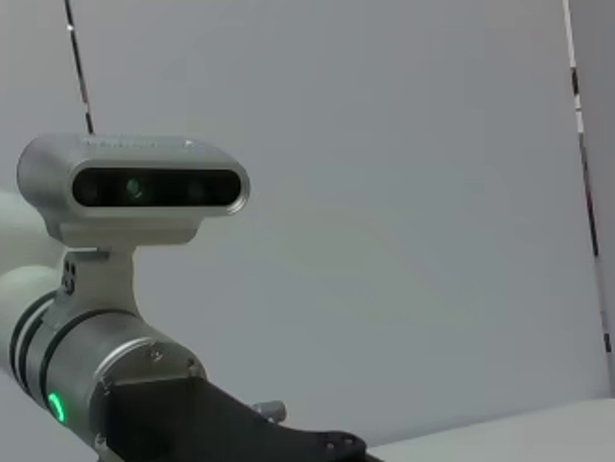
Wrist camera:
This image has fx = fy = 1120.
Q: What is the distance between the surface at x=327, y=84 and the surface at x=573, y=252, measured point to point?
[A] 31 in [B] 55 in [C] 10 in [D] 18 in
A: C
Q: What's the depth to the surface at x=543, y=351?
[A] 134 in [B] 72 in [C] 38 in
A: C
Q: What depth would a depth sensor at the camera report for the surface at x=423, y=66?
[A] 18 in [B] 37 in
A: B
